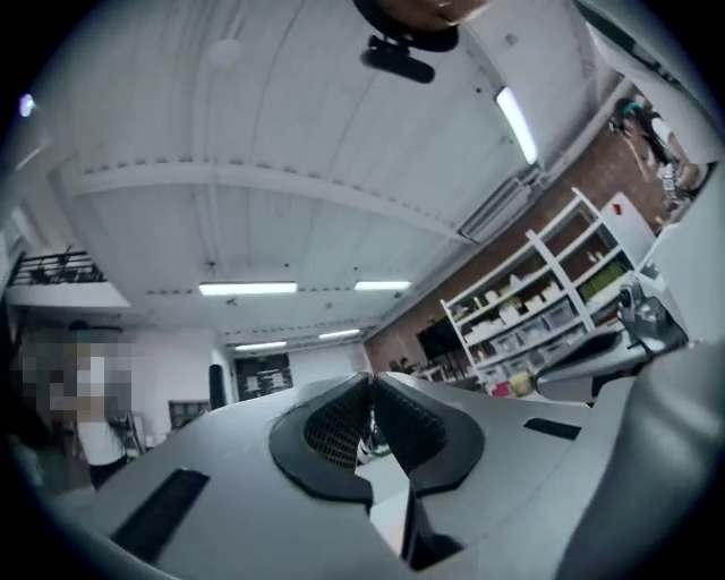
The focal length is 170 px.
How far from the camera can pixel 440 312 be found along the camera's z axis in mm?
3838

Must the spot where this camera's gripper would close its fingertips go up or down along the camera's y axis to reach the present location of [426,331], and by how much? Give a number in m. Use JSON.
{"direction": "down", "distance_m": 0.940}

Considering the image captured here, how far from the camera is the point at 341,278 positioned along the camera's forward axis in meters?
2.970

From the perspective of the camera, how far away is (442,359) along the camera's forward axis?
3541mm

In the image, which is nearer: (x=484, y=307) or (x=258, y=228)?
(x=258, y=228)

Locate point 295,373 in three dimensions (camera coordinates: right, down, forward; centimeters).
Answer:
(-184.0, 216.9, 400.3)

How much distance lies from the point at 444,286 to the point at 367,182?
3.018 metres

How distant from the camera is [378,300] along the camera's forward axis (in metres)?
4.373

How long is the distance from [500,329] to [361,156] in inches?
118.29

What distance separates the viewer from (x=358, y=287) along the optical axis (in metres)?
2.734

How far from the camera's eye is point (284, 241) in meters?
1.923

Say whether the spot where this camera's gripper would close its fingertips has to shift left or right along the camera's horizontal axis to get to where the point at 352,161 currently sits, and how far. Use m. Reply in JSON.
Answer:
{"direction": "left", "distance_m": 0.132}

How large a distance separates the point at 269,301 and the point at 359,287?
65.73 inches

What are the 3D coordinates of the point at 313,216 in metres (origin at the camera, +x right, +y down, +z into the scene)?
(-0.590, -0.819, 1.785)

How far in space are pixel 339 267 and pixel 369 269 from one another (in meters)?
0.588

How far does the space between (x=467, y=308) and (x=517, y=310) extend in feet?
2.941

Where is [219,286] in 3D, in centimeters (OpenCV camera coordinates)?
(-165.1, -4.4, 158.0)

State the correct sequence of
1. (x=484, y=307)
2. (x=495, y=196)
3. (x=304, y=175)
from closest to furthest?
(x=304, y=175), (x=495, y=196), (x=484, y=307)

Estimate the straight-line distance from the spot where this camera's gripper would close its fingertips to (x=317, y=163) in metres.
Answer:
1.747

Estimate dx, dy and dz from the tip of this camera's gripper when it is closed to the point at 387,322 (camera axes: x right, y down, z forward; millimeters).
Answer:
(670, 947, 5078)

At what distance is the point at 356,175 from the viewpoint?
1.521m

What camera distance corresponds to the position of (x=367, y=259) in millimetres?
2776

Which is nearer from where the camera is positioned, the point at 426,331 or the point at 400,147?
the point at 400,147

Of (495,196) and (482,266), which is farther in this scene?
(482,266)

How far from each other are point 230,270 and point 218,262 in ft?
0.682

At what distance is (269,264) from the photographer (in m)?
2.123

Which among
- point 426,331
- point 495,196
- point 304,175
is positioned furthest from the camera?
point 426,331
